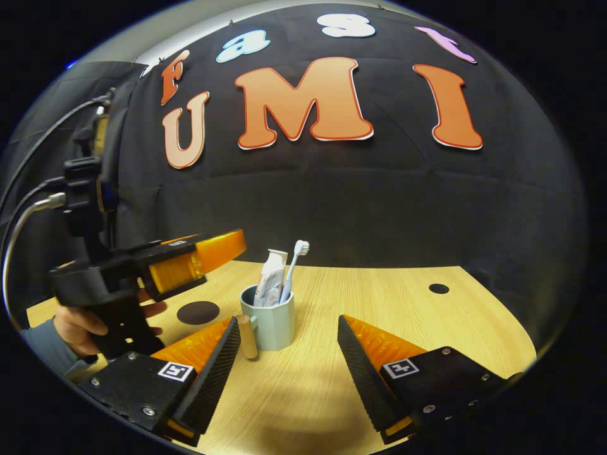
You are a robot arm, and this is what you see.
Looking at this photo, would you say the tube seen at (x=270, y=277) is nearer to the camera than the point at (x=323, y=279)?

Yes.

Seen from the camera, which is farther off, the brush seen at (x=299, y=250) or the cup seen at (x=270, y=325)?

brush

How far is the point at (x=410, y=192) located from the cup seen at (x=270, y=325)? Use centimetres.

44.0

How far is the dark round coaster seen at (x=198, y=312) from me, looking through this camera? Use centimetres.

32.5

